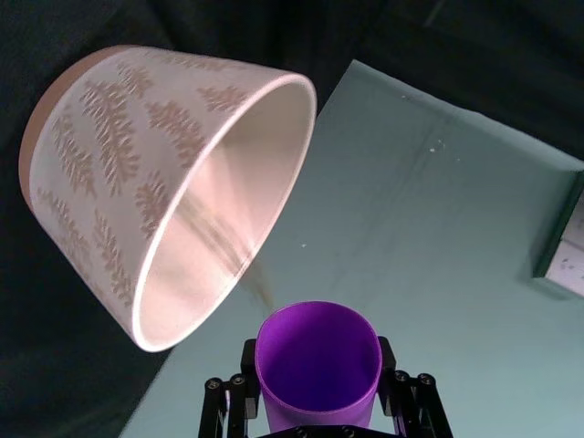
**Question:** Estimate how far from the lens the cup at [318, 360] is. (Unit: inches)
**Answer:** 6.6 inches.

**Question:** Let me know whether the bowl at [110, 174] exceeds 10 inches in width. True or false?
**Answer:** False.

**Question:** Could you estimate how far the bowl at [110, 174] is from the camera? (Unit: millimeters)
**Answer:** 116 millimeters.

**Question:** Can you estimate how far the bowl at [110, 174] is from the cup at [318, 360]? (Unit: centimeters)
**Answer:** 12.0 centimeters.

